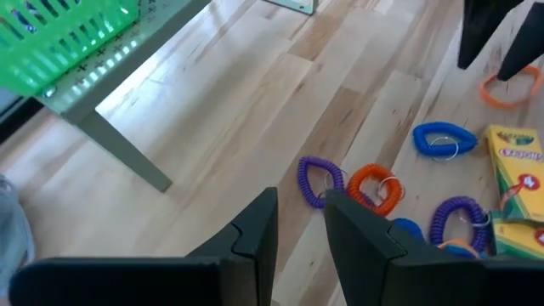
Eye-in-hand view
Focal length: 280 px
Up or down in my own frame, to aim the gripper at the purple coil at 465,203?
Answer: down
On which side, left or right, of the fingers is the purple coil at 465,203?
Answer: right
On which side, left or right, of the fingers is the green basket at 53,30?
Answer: left
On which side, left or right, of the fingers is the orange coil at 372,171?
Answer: right
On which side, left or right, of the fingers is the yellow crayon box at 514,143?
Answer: right
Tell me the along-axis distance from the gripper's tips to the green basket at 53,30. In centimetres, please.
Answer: around 7.1 centimetres
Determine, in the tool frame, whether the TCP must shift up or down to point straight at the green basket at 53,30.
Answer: up
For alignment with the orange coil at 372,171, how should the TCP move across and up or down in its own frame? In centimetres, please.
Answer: right: 8.2 centimetres and down: 4.7 centimetres
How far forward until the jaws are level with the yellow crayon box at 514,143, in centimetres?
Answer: around 14.4 centimetres
